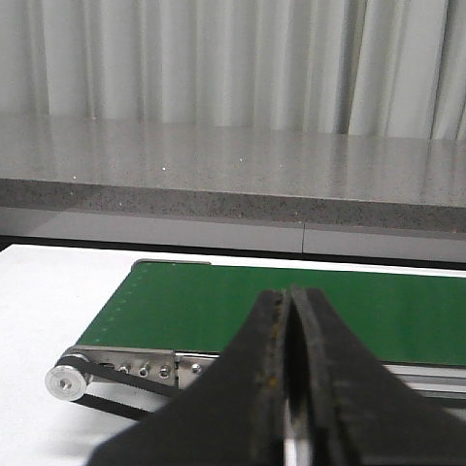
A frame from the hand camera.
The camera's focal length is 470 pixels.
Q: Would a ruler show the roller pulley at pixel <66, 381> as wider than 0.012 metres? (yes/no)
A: Yes.
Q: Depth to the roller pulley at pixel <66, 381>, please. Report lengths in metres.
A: 0.321
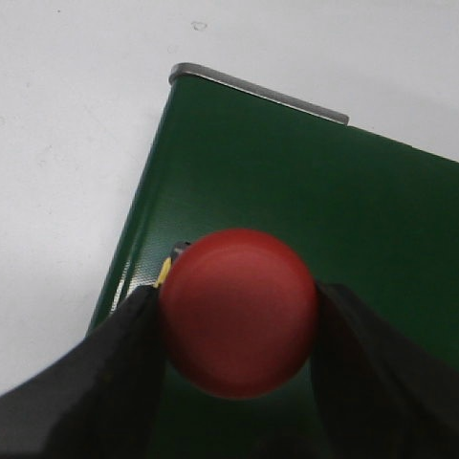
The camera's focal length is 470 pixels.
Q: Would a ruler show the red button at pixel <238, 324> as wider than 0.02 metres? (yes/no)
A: Yes.
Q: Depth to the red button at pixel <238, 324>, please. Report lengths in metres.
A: 0.109
